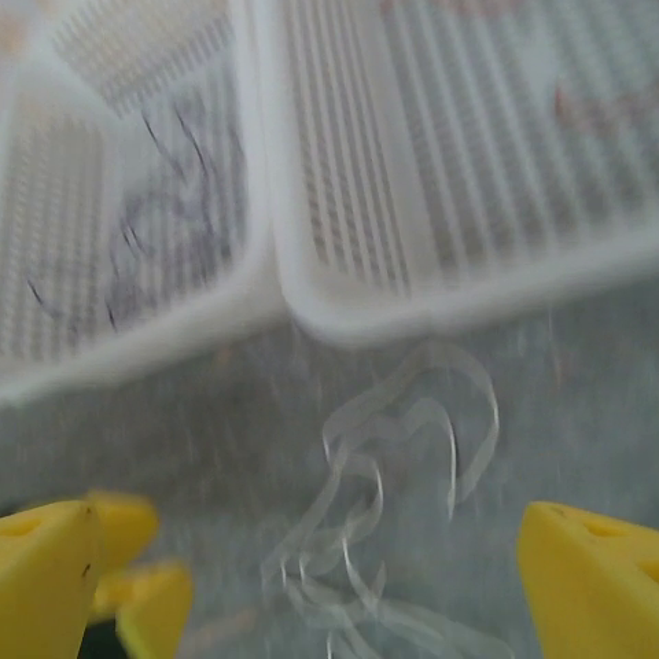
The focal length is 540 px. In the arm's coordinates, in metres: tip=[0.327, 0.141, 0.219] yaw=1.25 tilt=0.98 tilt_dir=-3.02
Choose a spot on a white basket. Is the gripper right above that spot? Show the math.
White basket: at (124, 257)
Where the gripper would land: (538, 538)
Error right in the image ≈ -0.303 m
Error up in the image ≈ 0.230 m
Image right, in the arm's axes = (cos(yaw), sin(yaw)) = (cos(1.25), sin(1.25)) = (0.315, 0.949)
Image up, in the arm's axes = (-sin(yaw), cos(yaw)) = (-0.949, 0.315)
Move = error right * image right + error up * image up = -0.303 * (0.315, 0.949) + 0.230 * (-0.949, 0.315) = (-0.314, -0.215) m
Goal = tip + move = (0.327, 0.141) + (-0.314, -0.215) = (0.013, -0.074) m
Length of the move = sqrt((-0.314)^2 + (-0.215)^2) = 0.381 m
Lined up (within 0.02 m)? 0.381 >= 0.02, so no
